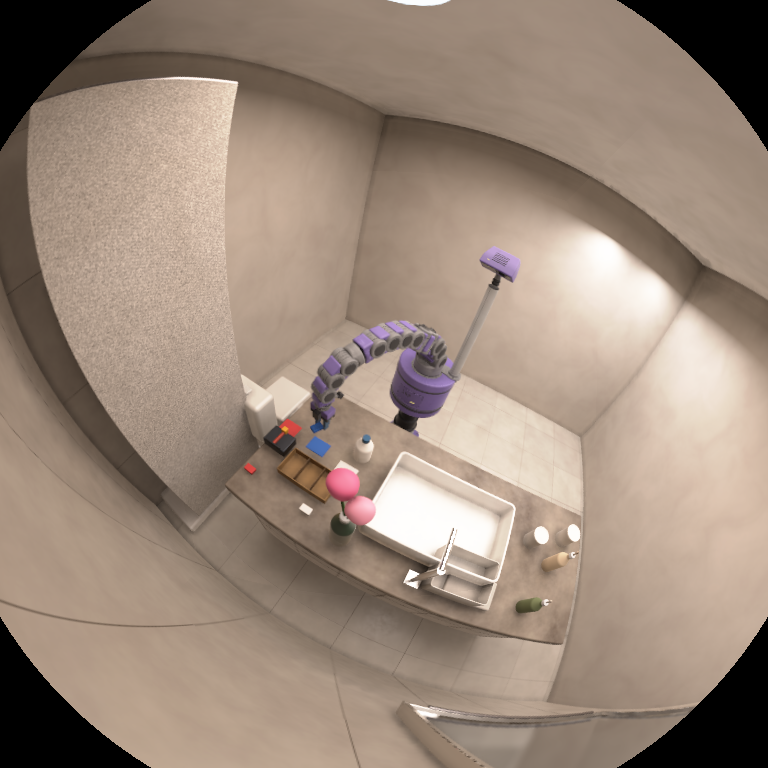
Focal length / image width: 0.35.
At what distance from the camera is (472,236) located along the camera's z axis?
7.764 feet

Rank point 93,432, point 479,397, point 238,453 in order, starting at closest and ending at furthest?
point 93,432 → point 238,453 → point 479,397

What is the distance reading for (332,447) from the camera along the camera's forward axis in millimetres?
1282

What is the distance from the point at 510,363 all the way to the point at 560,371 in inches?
24.76

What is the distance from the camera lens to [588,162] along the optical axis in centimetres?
115.8

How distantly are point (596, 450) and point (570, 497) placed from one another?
0.706 metres

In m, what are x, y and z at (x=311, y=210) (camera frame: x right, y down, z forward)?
(-0.635, -1.520, 1.978)

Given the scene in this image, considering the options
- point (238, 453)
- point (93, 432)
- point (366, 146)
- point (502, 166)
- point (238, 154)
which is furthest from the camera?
point (366, 146)

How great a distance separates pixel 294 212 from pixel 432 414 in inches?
74.63

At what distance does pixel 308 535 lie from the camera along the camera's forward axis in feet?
3.116

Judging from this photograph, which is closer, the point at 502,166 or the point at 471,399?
the point at 502,166

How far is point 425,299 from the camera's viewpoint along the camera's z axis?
3.025 meters

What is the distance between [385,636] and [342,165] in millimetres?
3768

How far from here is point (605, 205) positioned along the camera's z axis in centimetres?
151.4

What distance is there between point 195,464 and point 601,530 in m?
3.313

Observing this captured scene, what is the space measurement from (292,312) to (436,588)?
100.16 inches

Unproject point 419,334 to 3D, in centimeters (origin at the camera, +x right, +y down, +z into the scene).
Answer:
(14.3, -19.9, 106.8)

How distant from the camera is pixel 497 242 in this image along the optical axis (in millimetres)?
2285

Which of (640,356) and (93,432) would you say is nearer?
(93,432)

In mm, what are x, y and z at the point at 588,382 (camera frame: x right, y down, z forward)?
(2419, -18, 2569)

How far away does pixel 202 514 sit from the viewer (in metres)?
1.465

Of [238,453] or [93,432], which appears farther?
[238,453]

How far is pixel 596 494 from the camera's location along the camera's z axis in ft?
6.827
